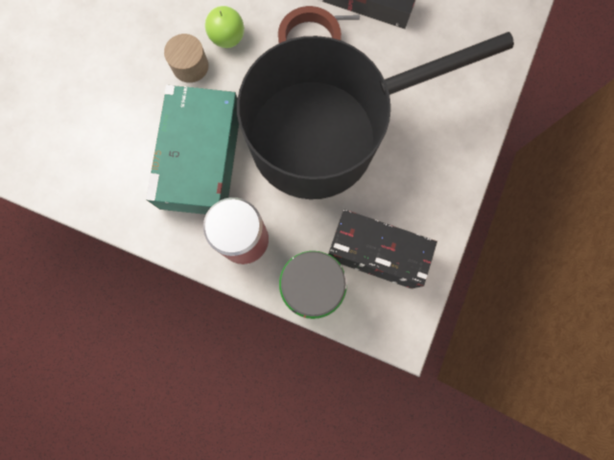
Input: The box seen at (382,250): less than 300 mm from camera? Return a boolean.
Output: false
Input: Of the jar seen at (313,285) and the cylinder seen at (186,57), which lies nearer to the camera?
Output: The jar is nearer the lens.
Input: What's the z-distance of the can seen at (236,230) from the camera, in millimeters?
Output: Close to 546 mm.
